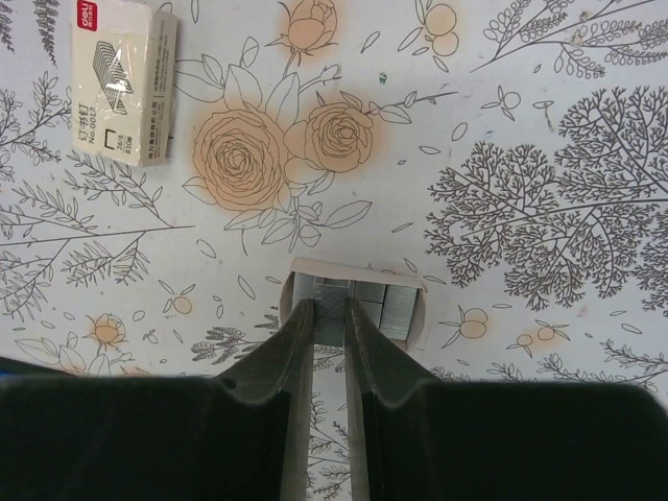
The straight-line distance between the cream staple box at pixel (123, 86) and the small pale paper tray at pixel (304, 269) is 0.091 m.
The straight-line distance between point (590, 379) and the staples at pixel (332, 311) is 0.126 m.
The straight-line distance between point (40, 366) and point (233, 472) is 0.236 m.
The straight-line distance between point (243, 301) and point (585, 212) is 0.146 m.
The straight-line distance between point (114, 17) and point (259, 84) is 0.051 m.
